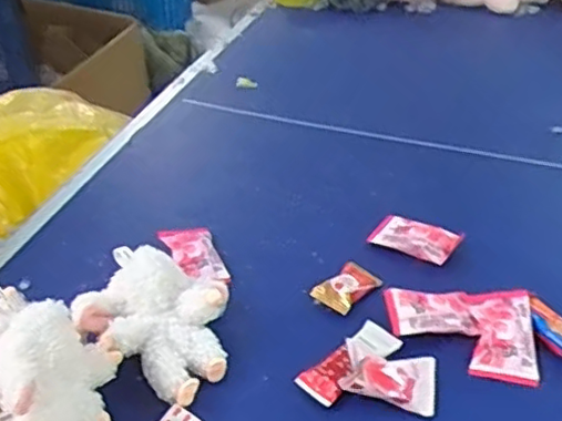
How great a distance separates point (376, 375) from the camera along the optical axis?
1.804 ft

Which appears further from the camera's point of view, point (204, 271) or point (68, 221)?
point (68, 221)

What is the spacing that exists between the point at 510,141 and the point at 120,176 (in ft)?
2.099

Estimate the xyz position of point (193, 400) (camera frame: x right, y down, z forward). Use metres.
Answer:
(-0.067, 0.145, 0.539)

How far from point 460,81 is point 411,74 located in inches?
3.07

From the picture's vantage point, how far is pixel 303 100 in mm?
1066

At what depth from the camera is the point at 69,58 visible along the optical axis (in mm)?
1803

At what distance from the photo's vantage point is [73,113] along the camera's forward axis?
97.9cm

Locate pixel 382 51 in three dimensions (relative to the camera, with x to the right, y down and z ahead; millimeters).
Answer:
(164, -256, 1151)

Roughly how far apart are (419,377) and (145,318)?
0.221 metres

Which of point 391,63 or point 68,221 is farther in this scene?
point 391,63

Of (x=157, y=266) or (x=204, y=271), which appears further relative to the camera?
(x=204, y=271)

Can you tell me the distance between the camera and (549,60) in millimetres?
1130

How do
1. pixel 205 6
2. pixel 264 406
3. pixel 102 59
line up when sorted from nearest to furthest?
pixel 264 406 < pixel 102 59 < pixel 205 6

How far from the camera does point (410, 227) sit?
2.306ft

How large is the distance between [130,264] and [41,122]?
409 millimetres

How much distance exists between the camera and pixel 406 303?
0.604 m

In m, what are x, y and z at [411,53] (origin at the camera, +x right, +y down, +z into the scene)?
(0.210, -0.253, 1.155)

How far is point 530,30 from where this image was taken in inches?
45.62

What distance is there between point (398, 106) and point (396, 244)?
1.591 ft

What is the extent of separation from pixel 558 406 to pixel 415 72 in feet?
2.308

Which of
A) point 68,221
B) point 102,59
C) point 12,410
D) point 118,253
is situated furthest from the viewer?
point 102,59

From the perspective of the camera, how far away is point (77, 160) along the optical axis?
882 mm
